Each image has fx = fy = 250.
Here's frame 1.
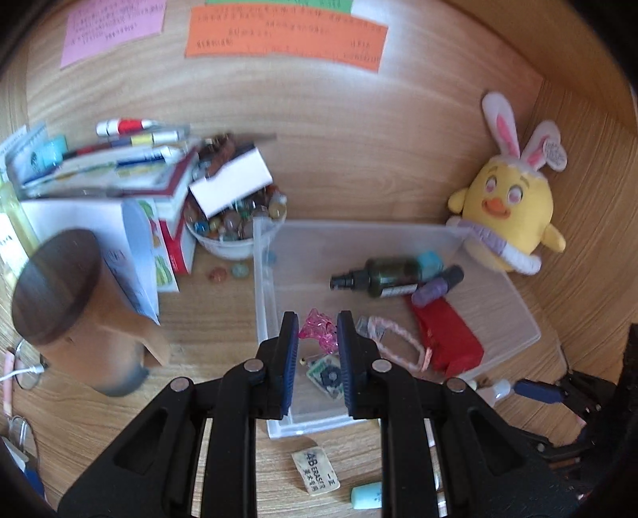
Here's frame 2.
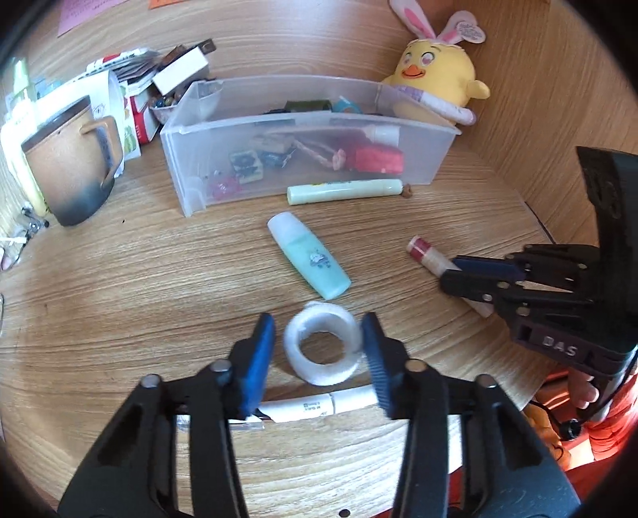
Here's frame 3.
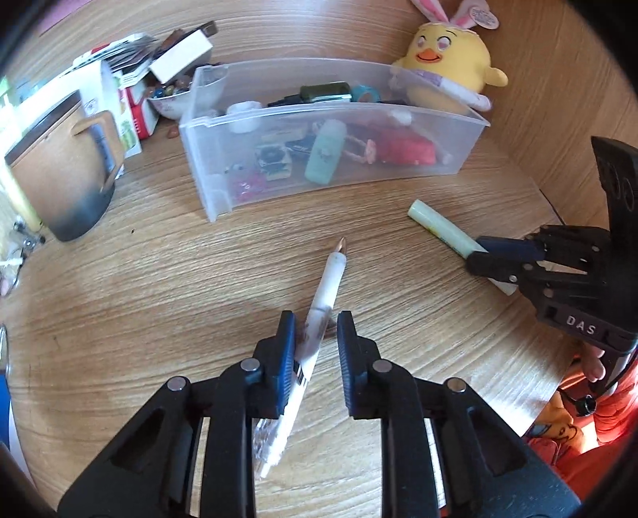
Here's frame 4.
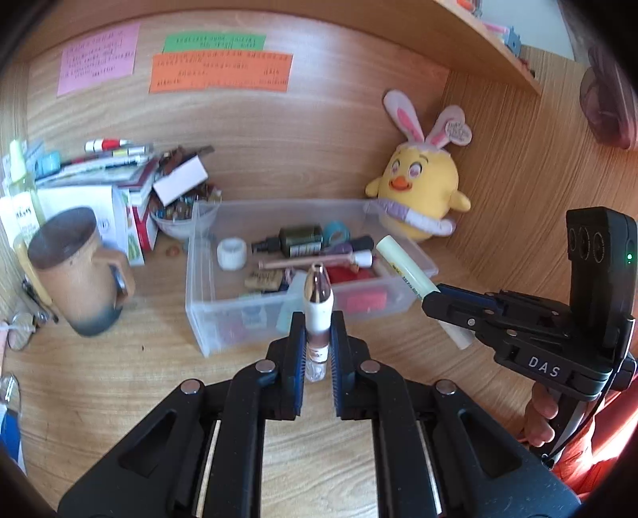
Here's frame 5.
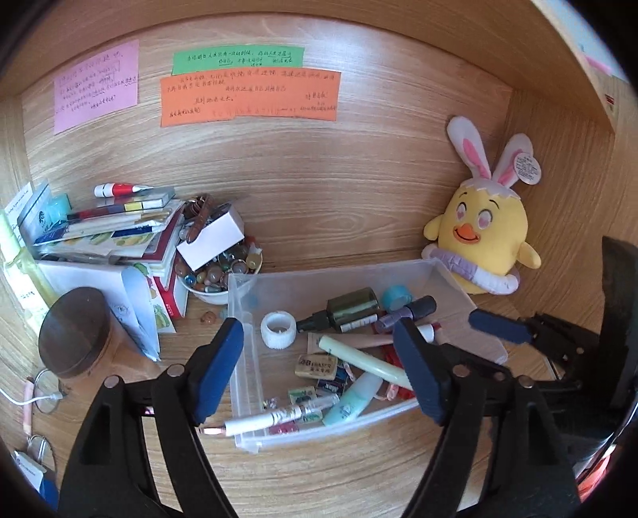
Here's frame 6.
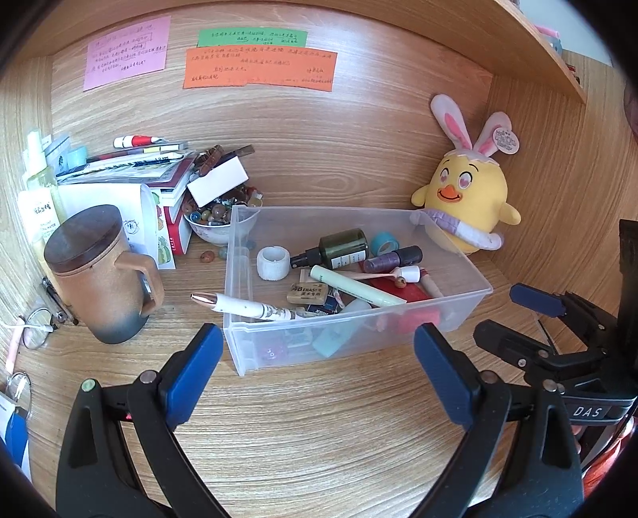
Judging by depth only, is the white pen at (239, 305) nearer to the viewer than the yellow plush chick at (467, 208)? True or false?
True
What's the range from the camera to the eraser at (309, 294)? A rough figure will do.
251mm
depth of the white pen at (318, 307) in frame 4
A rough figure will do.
95mm
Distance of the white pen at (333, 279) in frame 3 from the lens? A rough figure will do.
138mm
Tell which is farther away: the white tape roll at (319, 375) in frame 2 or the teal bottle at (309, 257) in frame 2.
The teal bottle
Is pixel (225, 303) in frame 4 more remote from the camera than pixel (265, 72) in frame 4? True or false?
False
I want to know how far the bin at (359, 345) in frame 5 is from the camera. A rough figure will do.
250mm
